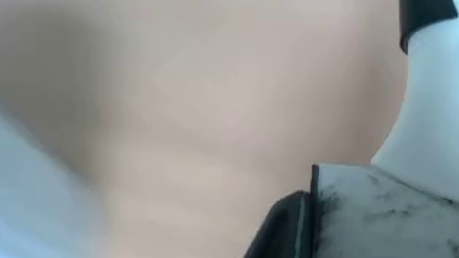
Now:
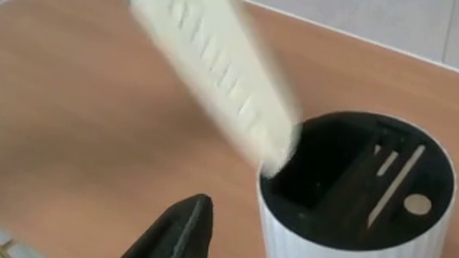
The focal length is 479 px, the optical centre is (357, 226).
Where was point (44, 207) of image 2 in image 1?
out of view
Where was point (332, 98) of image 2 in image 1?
out of view
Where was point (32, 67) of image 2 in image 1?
out of view
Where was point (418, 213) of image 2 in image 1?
out of view
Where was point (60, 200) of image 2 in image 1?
out of view
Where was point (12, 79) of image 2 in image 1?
out of view
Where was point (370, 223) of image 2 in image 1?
out of view
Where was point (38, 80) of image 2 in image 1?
out of view
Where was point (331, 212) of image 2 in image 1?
out of view
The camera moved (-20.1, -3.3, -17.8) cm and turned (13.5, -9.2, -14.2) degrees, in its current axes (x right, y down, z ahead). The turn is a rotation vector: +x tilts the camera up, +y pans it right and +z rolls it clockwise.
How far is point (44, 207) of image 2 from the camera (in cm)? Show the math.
In image 1: out of view, so can't triangulate
Depth ≈ 61.5 cm
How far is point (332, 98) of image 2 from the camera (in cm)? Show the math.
In image 1: out of view, so can't triangulate
Depth ≈ 77.5 cm
